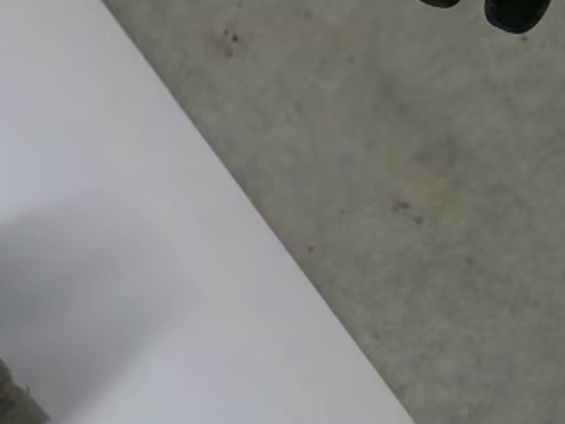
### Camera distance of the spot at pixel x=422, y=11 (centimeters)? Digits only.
53.5

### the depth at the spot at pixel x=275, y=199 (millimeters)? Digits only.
604

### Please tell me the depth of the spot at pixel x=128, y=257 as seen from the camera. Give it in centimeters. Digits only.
40.2

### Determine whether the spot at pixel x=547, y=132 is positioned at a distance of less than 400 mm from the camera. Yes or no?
no

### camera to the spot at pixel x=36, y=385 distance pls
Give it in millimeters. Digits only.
283

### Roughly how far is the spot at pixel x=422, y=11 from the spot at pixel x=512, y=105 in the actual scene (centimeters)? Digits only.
10.3

